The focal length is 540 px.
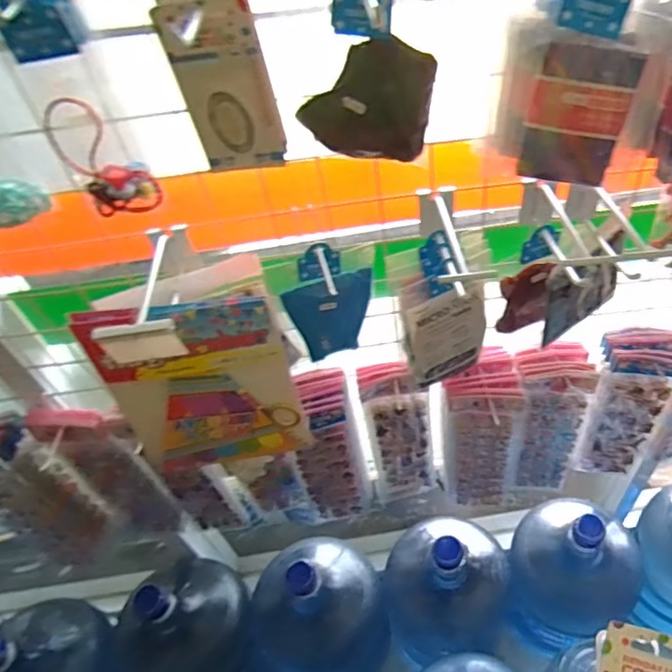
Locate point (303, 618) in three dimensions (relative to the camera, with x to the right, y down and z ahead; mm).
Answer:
(-60, 562, 1075)

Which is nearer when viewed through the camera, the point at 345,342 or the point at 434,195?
the point at 434,195

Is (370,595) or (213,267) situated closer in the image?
(213,267)

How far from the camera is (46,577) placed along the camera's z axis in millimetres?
1614

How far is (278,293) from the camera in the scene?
2.052ft

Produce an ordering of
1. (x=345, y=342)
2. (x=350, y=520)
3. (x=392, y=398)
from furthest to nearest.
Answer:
(x=350, y=520) → (x=392, y=398) → (x=345, y=342)

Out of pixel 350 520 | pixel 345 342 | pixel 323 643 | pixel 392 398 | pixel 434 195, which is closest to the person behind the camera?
pixel 434 195

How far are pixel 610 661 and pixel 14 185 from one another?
2.079 feet

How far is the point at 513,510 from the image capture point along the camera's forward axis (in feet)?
4.84

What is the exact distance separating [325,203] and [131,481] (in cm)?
56.6

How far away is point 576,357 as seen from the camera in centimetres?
74.1

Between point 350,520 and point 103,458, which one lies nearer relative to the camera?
point 103,458

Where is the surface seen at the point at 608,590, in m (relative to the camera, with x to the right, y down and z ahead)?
(0.585, 0.546, 1.077)

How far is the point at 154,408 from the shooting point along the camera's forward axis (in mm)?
663

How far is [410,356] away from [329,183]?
8.42 inches

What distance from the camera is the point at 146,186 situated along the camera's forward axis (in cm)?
52.4

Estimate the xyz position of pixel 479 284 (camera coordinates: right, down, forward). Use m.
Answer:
(0.164, -0.058, 0.599)

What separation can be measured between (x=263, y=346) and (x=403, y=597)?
0.78 metres

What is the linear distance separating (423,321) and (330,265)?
0.394 feet

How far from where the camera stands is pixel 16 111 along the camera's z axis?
530 millimetres

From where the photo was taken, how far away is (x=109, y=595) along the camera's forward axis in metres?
1.63

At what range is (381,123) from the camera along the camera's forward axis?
49.3 centimetres

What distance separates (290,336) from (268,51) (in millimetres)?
315
